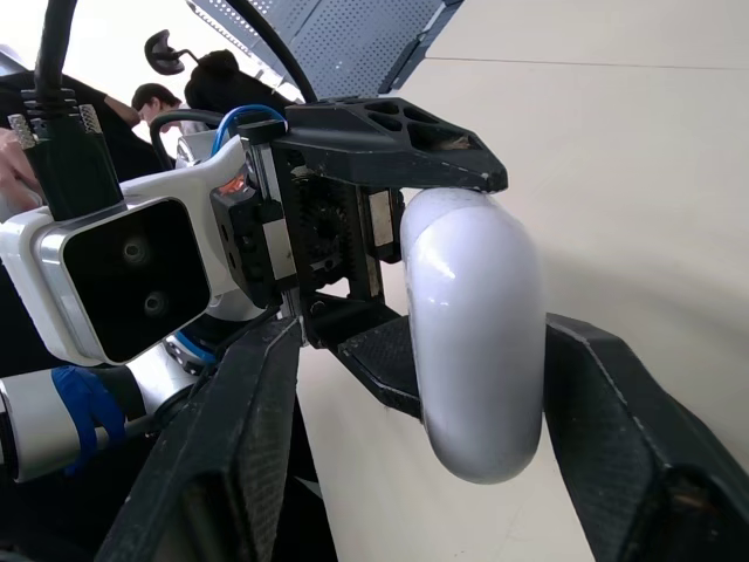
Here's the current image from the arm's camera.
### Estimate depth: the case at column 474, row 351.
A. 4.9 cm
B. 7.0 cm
B

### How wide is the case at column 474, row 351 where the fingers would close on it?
2.1 cm

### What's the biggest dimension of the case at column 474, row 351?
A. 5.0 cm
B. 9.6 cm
A

